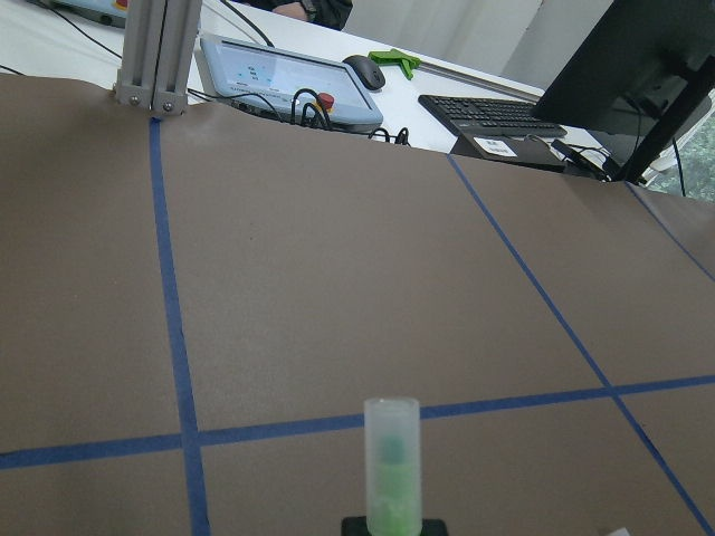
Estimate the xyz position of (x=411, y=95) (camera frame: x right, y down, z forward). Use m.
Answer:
(0.121, -0.390, 1.155)

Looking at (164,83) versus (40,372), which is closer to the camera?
(40,372)

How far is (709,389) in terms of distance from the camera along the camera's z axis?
56.9cm

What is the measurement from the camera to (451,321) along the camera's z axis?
487 millimetres

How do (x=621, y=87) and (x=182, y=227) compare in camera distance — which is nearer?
(x=182, y=227)

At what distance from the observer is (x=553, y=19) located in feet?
7.000

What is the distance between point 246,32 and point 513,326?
2.811ft

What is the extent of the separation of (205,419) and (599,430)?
33.8 cm

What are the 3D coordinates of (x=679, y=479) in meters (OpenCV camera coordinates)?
(0.281, 0.183, 0.450)

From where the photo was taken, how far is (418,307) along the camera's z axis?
0.482 m

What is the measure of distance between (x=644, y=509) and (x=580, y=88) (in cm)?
73.0

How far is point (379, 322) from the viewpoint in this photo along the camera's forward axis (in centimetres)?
45.0

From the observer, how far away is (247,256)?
0.446m

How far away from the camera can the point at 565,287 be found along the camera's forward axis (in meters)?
0.607

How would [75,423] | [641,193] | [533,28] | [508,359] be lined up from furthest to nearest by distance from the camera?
[533,28] > [641,193] > [508,359] > [75,423]

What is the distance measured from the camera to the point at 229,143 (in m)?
0.558

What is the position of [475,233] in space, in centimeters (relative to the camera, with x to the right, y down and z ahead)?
(14.0, -4.3, 61.8)

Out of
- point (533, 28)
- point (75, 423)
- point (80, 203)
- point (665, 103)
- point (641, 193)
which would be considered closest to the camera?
point (75, 423)

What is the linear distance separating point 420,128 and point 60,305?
0.829 m

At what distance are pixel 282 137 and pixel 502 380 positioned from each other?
364mm

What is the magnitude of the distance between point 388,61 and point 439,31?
4.857 ft

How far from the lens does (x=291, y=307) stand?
423 mm

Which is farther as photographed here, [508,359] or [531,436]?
[508,359]
